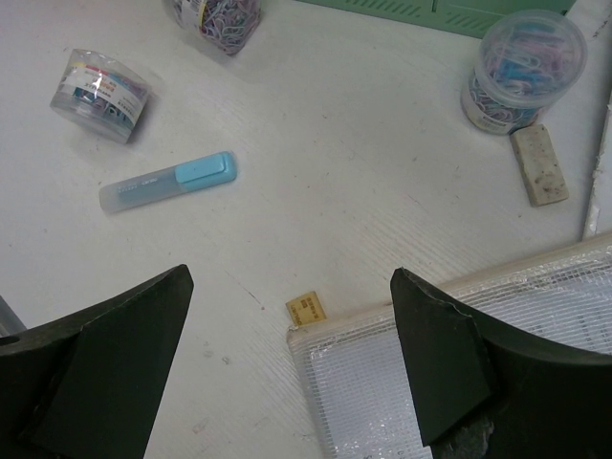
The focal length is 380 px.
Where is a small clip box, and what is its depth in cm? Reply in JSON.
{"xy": [98, 84], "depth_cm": 27.9}
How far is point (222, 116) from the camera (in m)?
0.313
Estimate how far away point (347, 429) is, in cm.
25.2
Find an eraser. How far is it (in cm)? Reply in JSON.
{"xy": [540, 163], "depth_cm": 25.2}
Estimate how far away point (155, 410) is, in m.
0.118
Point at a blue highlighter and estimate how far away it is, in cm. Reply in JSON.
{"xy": [171, 182], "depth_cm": 29.7}
